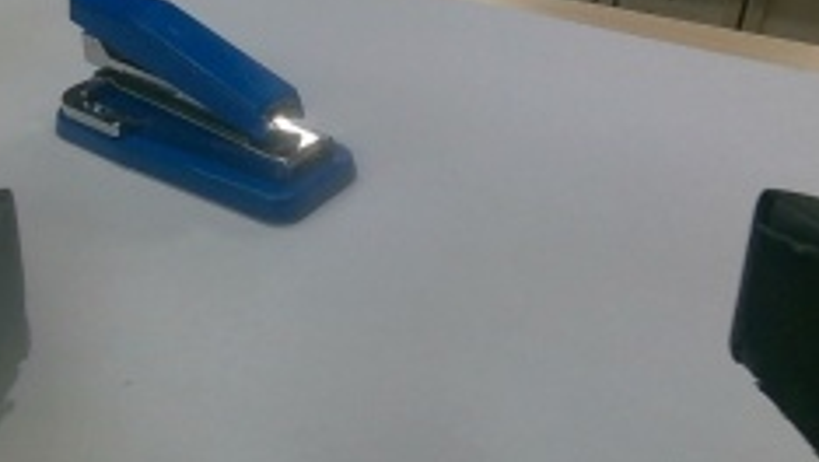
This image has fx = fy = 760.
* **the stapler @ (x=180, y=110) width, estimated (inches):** 2.3
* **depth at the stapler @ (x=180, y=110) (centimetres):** 30.0
